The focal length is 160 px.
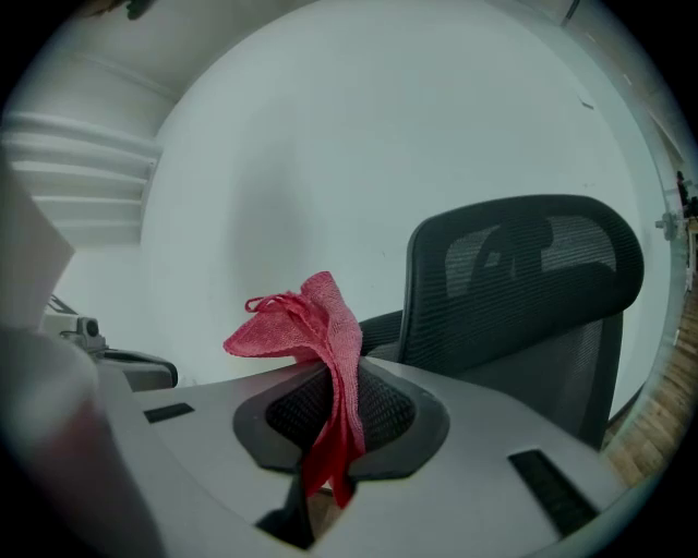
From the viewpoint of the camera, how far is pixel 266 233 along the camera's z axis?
33.5cm

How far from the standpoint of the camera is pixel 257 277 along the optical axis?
0.352 metres

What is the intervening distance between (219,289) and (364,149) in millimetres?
494

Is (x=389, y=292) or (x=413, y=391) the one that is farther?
(x=389, y=292)

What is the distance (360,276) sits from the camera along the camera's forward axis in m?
0.288

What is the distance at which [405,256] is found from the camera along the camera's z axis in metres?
0.264

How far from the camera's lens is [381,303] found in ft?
0.923

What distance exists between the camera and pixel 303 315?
0.100m

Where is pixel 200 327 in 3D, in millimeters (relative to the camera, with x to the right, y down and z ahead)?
(-492, 170, 422)

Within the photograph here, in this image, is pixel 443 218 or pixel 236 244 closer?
pixel 443 218

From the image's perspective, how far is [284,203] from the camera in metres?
0.317

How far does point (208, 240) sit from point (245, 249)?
0.574ft

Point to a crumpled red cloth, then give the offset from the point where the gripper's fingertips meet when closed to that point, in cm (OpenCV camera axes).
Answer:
[315, 326], offset (-1.3, -2.2, -0.9)

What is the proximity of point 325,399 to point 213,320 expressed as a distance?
51.0 centimetres

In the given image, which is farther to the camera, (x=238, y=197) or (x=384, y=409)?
(x=238, y=197)

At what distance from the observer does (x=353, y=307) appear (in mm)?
295

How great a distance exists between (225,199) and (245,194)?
0.086 meters

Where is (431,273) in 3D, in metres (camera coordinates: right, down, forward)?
(0.062, -0.002, 0.115)
